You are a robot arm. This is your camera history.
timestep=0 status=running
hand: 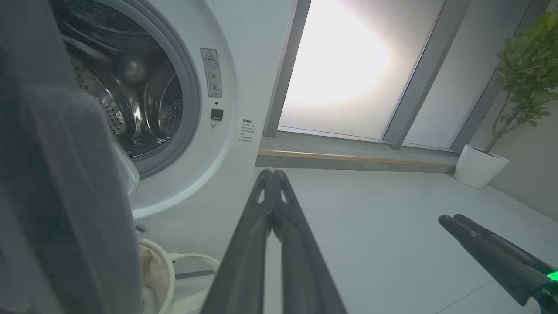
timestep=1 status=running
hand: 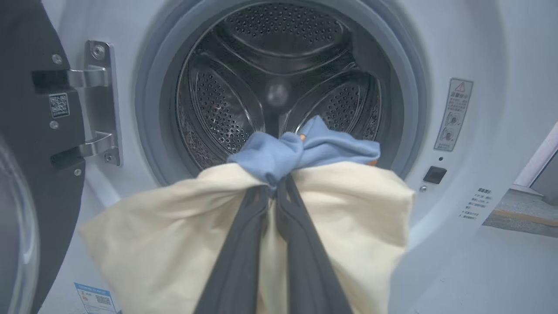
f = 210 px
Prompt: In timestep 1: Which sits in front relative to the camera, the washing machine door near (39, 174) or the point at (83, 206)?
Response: washing machine door near (39, 174)

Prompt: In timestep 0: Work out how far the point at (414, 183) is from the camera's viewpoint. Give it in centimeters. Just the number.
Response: 157.8

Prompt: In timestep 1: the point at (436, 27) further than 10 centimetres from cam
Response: Yes.

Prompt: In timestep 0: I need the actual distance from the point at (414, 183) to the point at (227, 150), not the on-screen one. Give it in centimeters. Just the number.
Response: 160.7

